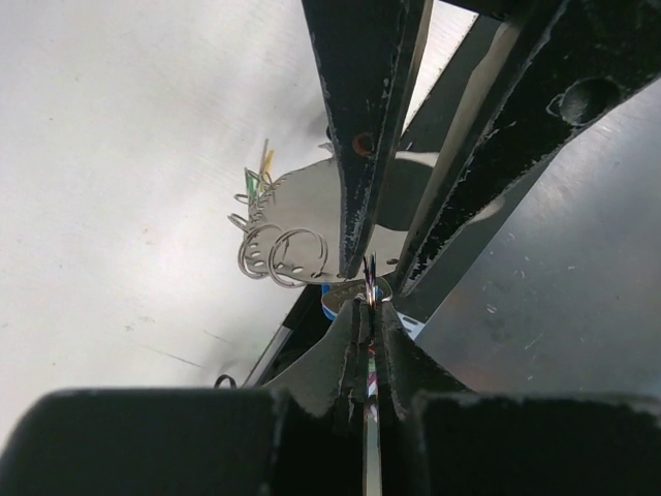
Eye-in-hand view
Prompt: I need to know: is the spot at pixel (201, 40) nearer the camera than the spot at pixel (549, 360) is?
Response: yes

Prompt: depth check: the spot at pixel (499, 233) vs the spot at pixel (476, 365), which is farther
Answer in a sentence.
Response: Between the spot at pixel (499, 233) and the spot at pixel (476, 365), the greater distance from the camera belongs to the spot at pixel (476, 365).

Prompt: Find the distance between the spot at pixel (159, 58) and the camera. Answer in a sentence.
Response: In camera coordinates, the spot at pixel (159, 58) has a depth of 34.1 centimeters.

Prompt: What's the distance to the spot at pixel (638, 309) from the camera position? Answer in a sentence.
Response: The distance between the lens and the spot at pixel (638, 309) is 44.8 centimeters.

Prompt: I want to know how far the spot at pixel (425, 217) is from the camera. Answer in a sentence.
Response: From the lens, the spot at pixel (425, 217) is about 10.1 centimeters away.

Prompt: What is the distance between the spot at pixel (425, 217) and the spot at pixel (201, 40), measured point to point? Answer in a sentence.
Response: The distance separating the spot at pixel (425, 217) and the spot at pixel (201, 40) is roughly 29.8 centimeters.

